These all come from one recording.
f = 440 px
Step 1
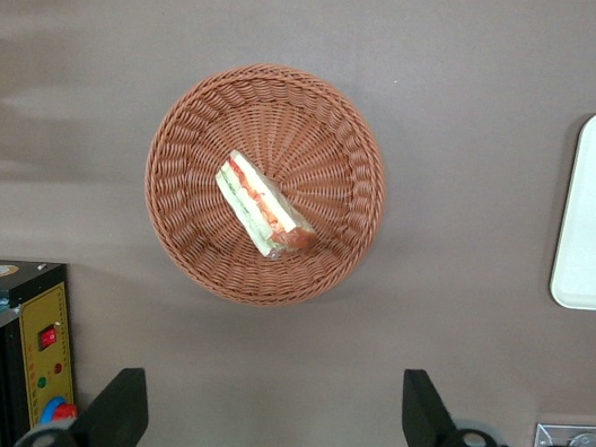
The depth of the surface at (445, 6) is 21.0 inches.
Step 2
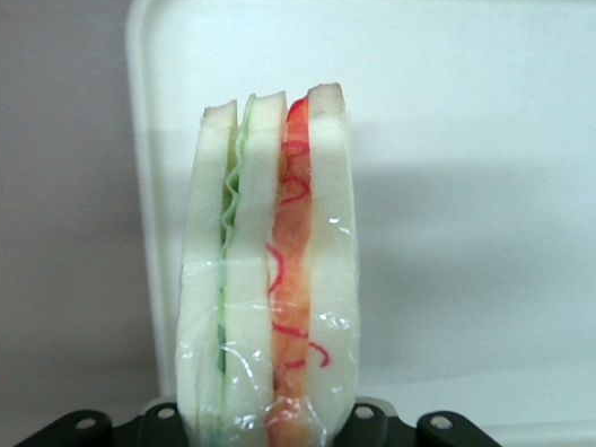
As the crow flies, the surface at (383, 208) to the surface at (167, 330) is 5.1 inches.
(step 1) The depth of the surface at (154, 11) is 21.8 inches.
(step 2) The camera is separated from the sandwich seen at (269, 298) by 4.3 inches.
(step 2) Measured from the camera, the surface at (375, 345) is 9.5 inches away.
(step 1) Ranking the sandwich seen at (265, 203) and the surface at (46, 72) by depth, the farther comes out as the surface at (46, 72).
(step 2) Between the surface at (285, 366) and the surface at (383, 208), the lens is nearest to the surface at (285, 366).
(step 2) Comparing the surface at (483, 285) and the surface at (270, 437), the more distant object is the surface at (483, 285).
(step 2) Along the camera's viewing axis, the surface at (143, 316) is 9.2 inches out.
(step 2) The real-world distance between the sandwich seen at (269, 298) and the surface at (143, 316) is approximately 5.8 inches.
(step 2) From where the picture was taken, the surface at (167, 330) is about 9.1 inches away.
